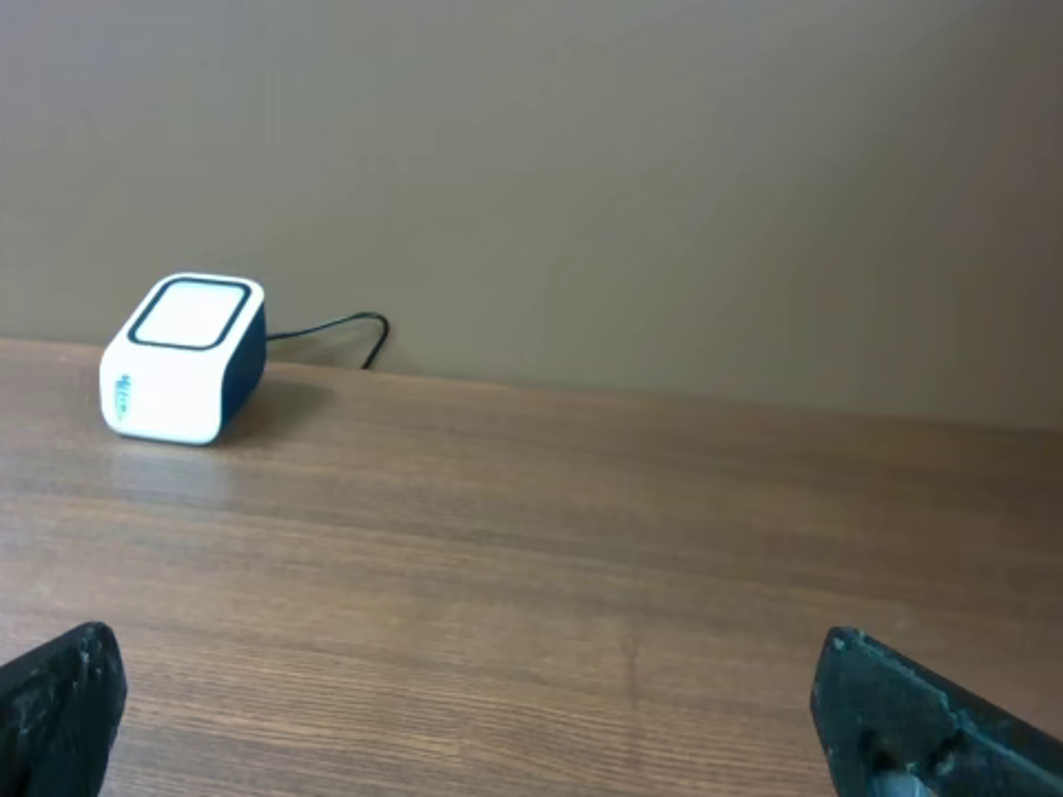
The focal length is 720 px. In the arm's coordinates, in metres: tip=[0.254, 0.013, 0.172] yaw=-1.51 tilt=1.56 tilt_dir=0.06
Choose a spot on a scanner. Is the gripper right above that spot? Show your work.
Scanner: pixel (182, 359)
Spot straight below the gripper: below the image
Offset right in the image ≈ -0.192 m
Offset up in the image ≈ 0.382 m
Image right, in the arm's axes = (cos(yaw), sin(yaw)) = (cos(-1.51), sin(-1.51)) = (0.061, -0.998)
Image up, in the arm's axes = (-sin(yaw), cos(yaw)) = (0.998, 0.061)
Move = offset right * image right + offset up * image up = -0.192 * (0.061, -0.998) + 0.382 * (0.998, 0.061) = (0.370, 0.215) m
Goal = tip + move = (0.254, 0.013) + (0.370, 0.215) = (0.624, 0.228) m
Distance to move = sqrt(0.370^2 + 0.215^2) = 0.428 m
Lined up (within 0.02 m)? 0.428 >= 0.02, so no
